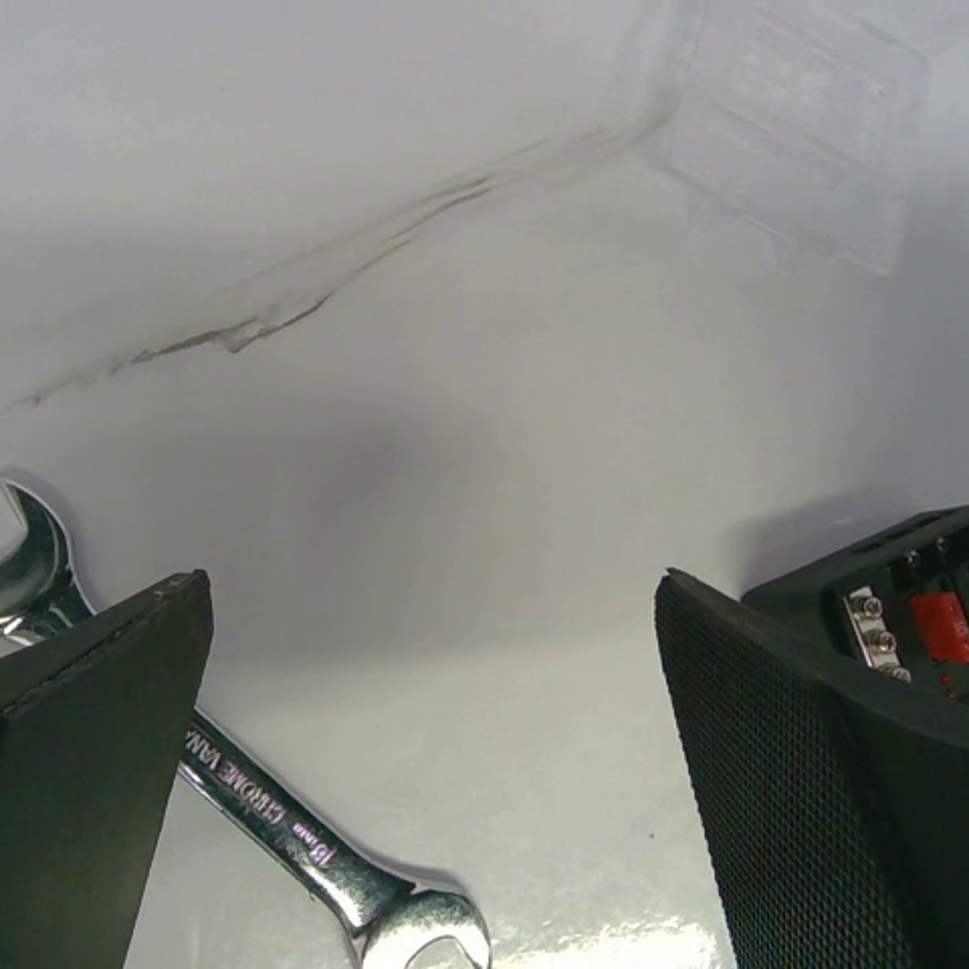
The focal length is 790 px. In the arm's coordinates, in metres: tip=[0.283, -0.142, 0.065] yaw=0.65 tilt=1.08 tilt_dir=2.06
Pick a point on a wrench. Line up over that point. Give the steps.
Wrench: at (25, 596)
Spot straight below the gripper: (344, 596)
Offset right in the image ≈ -0.075 m
Offset up in the image ≈ -0.002 m
Image right, in the arm's axes = (cos(yaw), sin(yaw)) = (cos(0.65), sin(0.65)) = (0.796, 0.605)
Image up, in the arm's axes = (-sin(yaw), cos(yaw)) = (-0.605, 0.796)
Move = offset right * image right + offset up * image up = -0.075 * (0.796, 0.605) + (-0.002) * (-0.605, 0.796) = (-0.058, -0.047) m
Goal = tip + move = (0.283, -0.142) + (-0.058, -0.047) = (0.225, -0.189) m
Distance to move = sqrt((-0.058)^2 + (-0.047)^2) = 0.075 m
Lined up before moving (within 0.02 m)? 0.075 >= 0.02, so no
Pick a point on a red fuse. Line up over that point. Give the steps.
Red fuse: at (937, 610)
Spot straight below the gripper: (344, 596)
Offset right in the image ≈ 0.160 m
Offset up in the image ≈ -0.004 m
Image right, in the arm's axes = (cos(yaw), sin(yaw)) = (cos(0.65), sin(0.65)) = (0.796, 0.605)
Image up, in the arm's axes = (-sin(yaw), cos(yaw)) = (-0.605, 0.796)
Move = offset right * image right + offset up * image up = 0.160 * (0.796, 0.605) + (-0.004) * (-0.605, 0.796) = (0.130, 0.094) m
Goal = tip + move = (0.283, -0.142) + (0.130, 0.094) = (0.413, -0.048) m
Distance to move = sqrt(0.130^2 + 0.094^2) = 0.160 m
Lined up before moving (within 0.02 m)? 0.160 >= 0.02, so no
